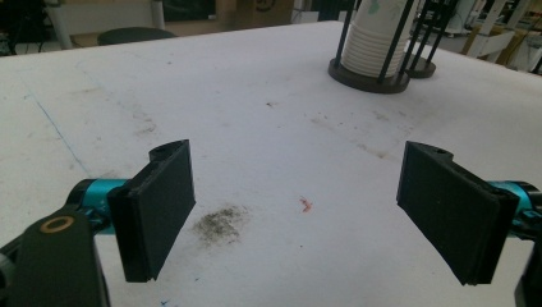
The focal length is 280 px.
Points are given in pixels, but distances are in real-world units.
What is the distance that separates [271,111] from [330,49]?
0.280 m

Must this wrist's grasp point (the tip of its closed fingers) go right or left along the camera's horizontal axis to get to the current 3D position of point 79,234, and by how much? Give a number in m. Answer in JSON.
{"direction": "left", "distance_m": 0.050}

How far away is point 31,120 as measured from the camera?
216 millimetres

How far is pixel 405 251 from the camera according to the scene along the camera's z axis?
0.505 feet

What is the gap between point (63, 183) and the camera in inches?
6.58

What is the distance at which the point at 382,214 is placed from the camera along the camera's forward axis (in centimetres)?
17.5

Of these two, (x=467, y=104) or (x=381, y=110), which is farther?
(x=467, y=104)

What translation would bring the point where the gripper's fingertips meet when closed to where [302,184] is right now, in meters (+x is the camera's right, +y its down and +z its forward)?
(0.012, 0.015, 0.078)

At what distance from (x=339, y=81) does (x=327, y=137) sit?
0.465 ft

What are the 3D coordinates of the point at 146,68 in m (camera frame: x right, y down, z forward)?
(-0.146, -0.100, 0.327)

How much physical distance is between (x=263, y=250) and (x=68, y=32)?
1.806 m

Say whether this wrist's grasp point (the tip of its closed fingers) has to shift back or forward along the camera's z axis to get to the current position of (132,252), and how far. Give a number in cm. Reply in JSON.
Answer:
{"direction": "back", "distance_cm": 4.6}

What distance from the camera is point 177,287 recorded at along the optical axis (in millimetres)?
124

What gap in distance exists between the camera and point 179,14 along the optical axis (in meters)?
2.219

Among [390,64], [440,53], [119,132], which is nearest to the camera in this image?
[119,132]

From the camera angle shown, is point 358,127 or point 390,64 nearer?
point 358,127

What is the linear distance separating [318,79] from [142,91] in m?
0.210

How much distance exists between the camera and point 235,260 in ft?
0.453

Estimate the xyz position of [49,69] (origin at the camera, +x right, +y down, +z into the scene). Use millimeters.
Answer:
(-237, -90, 296)

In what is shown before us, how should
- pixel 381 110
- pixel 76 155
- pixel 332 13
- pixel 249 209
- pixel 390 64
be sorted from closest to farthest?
pixel 249 209, pixel 76 155, pixel 381 110, pixel 390 64, pixel 332 13

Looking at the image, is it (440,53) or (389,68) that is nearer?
(389,68)

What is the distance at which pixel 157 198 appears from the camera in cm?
7.3

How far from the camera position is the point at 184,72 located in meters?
0.330

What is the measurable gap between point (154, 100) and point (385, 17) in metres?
0.266

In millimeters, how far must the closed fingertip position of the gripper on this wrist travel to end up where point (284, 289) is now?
60

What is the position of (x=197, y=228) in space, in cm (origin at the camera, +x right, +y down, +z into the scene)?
(-3.9, 4.1, 15.1)

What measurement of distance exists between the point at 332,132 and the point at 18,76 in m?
0.317
